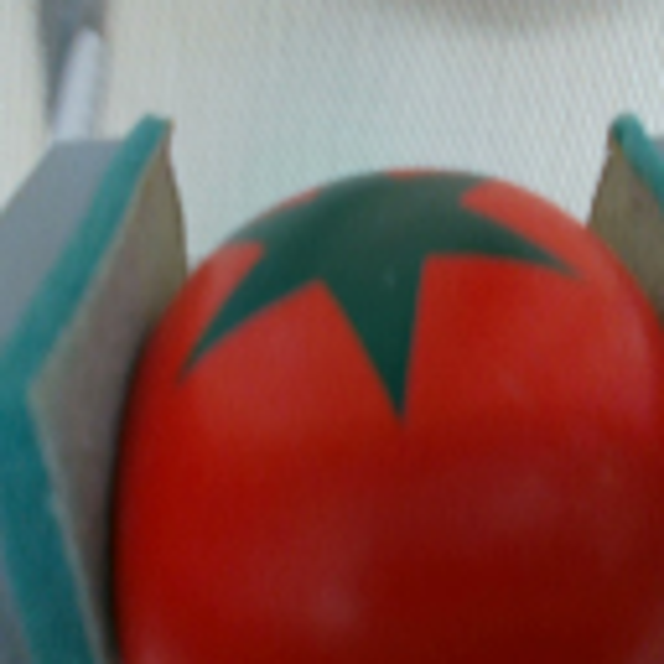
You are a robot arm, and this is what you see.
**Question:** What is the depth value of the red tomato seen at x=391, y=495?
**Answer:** Somewhere near 48 millimeters.

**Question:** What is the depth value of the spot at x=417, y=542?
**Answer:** Somewhere near 48 millimeters.

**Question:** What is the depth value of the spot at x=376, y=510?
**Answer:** Somewhere near 48 millimeters.

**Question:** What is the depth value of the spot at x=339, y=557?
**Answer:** Somewhere near 48 millimeters.

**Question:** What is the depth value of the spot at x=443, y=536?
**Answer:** Somewhere near 48 millimeters.

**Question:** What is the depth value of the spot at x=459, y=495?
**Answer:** Somewhere near 48 millimeters.

